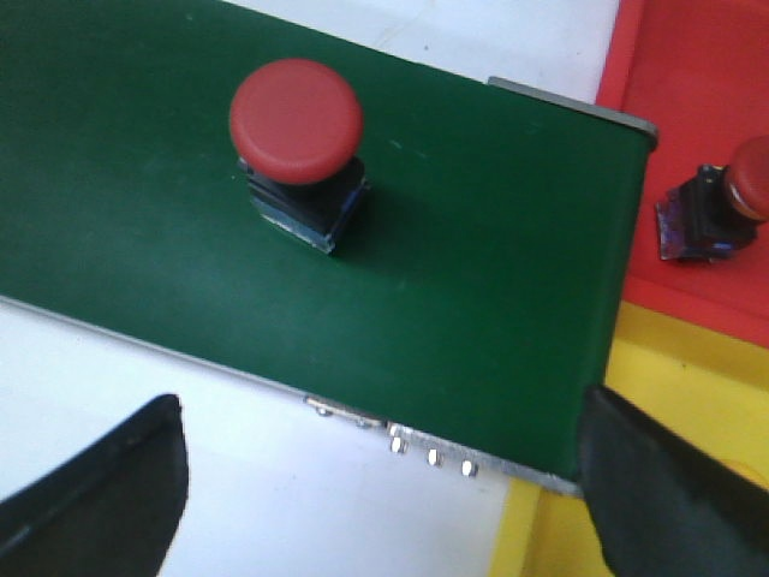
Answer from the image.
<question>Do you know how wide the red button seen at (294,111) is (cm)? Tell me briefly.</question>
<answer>In reality, the red button seen at (294,111) is 4 cm wide.</answer>
